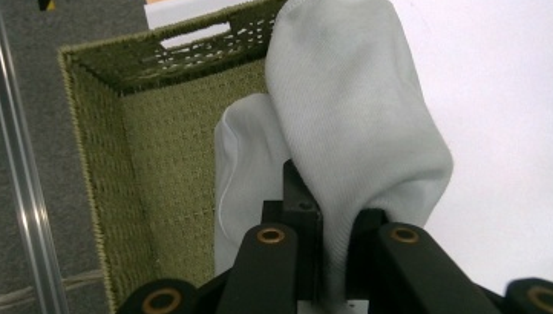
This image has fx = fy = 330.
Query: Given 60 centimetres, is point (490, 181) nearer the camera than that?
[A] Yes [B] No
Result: A
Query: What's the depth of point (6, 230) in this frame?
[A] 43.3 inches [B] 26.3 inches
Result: A
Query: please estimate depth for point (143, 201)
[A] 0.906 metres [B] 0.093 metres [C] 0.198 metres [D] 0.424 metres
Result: D
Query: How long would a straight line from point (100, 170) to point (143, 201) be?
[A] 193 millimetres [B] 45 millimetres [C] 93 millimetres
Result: C
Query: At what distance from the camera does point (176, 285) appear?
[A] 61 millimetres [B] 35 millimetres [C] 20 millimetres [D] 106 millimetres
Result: A
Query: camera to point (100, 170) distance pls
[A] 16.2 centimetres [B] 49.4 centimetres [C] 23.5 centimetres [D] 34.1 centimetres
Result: D
